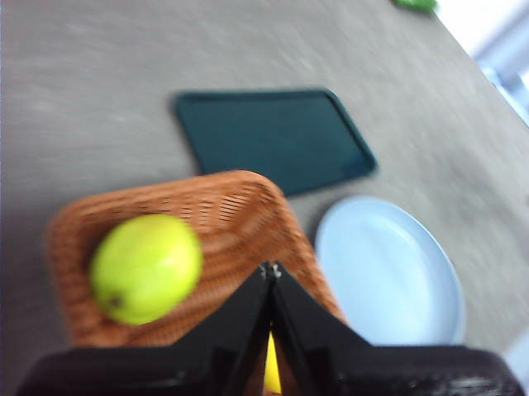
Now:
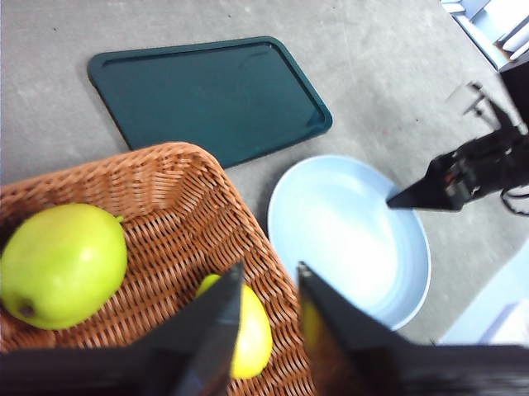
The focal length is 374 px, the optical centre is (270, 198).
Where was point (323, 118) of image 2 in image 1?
[368, 162]
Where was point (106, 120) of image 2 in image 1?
[182, 148]
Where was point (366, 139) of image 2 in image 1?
[408, 187]
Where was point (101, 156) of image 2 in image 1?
[178, 177]
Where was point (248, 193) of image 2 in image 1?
[298, 224]
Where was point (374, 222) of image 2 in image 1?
[412, 266]
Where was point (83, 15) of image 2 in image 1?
[170, 58]
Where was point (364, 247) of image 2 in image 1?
[403, 289]
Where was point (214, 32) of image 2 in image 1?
[277, 81]
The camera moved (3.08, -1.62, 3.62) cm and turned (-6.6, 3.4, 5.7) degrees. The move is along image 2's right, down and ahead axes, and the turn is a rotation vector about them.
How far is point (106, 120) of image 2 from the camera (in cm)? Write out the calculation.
In image 1: (182, 148)
Lens distortion: small
Corrected for the turn = (182, 148) rotated by (6.6, -3.4, -5.7) degrees = (149, 113)
Shift in x = 149 − 106 = 43 px
Pixels from centre = 149 − 270 = -121 px
Depth = (focal length × move right − pixels from centre × move ahead) ÷ shift = (374 × 3.08 − (-121) × 3.62) ÷ 43 = (1151.92 − (-438.02)) ÷ 43 = 1589.94 ÷ 43 = 37.0 cm
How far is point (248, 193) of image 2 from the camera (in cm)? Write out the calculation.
In image 1: (298, 224)
Lens distortion: small
Corrected for the turn = (298, 224) rotated by (6.6, -3.4, -5.7) degrees = (276, 179)
Shift in x = 276 − 248 = 28 px
Pixels from centre = 276 − 270 = 6 px
Depth = (focal length × move right − pixels from centre × move ahead) ÷ shift = (374 × 3.08 − 6 × 3.62) ÷ 28 = (1151.92 − 21.72) ÷ 28 = 1130.2 ÷ 28 = 40.4 cm
